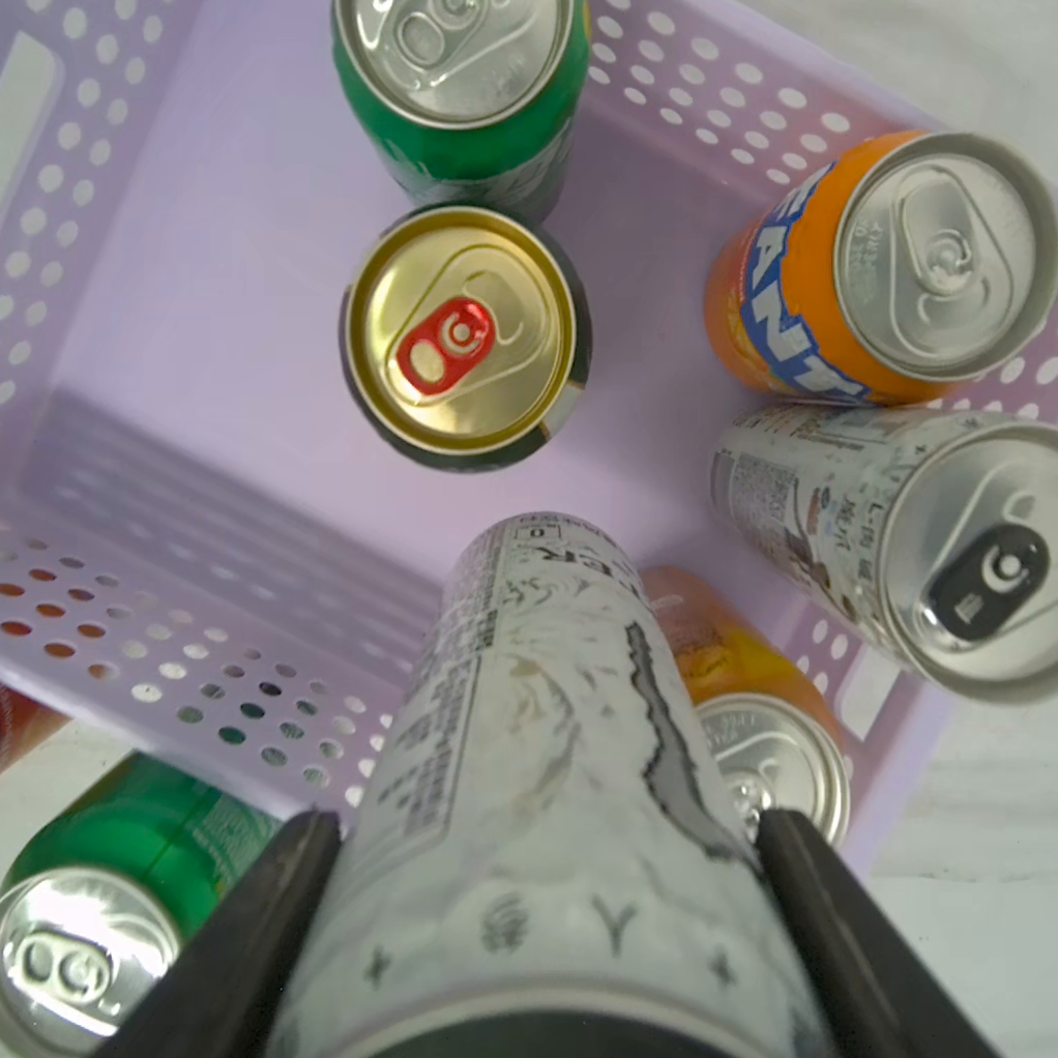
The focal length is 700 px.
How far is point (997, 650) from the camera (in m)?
0.144
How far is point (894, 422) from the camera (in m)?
0.164
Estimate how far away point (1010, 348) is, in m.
0.169
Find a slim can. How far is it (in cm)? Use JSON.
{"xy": [964, 528], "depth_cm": 14.2}
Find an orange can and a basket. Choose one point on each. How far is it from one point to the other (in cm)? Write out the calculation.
Orange can: at (888, 287), depth ≈ 16.9 cm
Basket: at (81, 468), depth ≈ 27.8 cm
Difference in the image plane ≈ 27.3 cm
Depth difference = 27.8 − 16.9 = 10.9 cm
Straight-line distance = √(difference in the image plane² + depth difference²) = √(27.3² + 10.9²) = 29.4 cm
